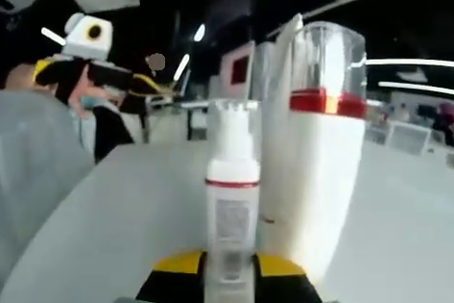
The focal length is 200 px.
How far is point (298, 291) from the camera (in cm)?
6.8
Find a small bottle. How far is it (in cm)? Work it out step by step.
Position in the image: (232, 174)
Opposite edges: (208, 190), (259, 192)
Size in the image = sqrt((259 - 208)^2 + (192 - 190)^2) = 51 px
Actual size: about 2.5 cm
Depth = focal length * actual size / size in the image = 200 * 2.5 / 51 = 9.8 cm
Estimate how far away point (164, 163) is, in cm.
41.1
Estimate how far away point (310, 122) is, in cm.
9.3
